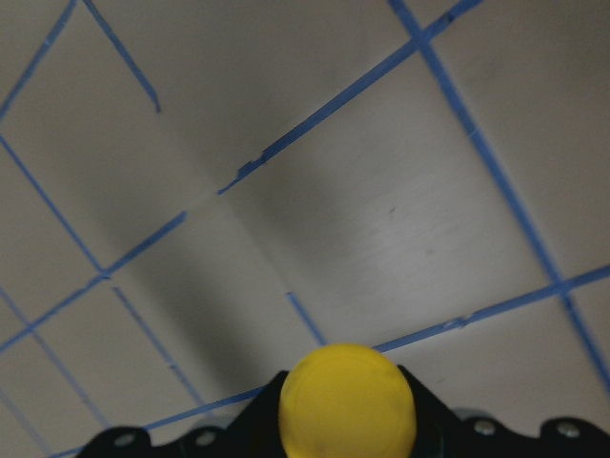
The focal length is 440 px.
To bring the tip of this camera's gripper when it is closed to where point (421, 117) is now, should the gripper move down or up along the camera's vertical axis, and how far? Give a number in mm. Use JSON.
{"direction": "up", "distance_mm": 151}

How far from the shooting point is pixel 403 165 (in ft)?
1.284

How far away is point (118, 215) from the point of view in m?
0.546

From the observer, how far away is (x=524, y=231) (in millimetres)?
376

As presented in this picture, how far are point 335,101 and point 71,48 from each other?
300 mm

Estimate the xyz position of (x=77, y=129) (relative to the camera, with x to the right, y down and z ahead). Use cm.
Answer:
(-27.2, -11.3, 51.4)

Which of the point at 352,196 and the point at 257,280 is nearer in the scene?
the point at 352,196

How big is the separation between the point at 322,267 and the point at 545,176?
0.225 meters

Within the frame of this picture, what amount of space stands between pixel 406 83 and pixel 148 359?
0.523 m

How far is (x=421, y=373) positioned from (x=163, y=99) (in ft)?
1.302

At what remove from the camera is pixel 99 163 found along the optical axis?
52.3 cm

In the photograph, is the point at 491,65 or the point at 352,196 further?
the point at 352,196

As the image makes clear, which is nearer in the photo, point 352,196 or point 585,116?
point 585,116

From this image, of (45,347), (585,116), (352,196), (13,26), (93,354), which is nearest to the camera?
(585,116)

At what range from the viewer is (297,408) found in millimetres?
126

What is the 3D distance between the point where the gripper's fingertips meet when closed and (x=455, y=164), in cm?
26.7

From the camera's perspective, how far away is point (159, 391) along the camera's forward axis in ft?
2.175

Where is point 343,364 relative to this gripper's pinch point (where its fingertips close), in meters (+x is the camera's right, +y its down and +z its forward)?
(-0.001, -0.018, -0.025)

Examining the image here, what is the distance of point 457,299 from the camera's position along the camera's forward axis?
425 millimetres

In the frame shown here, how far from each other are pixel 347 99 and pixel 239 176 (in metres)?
0.142

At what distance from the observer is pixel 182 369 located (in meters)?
0.621

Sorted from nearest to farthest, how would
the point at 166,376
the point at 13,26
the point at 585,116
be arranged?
the point at 585,116, the point at 13,26, the point at 166,376

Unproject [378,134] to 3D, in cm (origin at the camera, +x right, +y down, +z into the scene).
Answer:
(6.0, -8.1, 38.8)

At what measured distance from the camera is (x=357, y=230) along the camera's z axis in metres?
0.434

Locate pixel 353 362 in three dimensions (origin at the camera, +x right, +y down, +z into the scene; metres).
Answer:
(0.013, 0.042, 0.135)

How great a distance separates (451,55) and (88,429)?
2.759 ft

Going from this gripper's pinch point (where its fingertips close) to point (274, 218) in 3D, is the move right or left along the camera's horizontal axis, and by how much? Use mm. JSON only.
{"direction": "left", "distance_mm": 49}
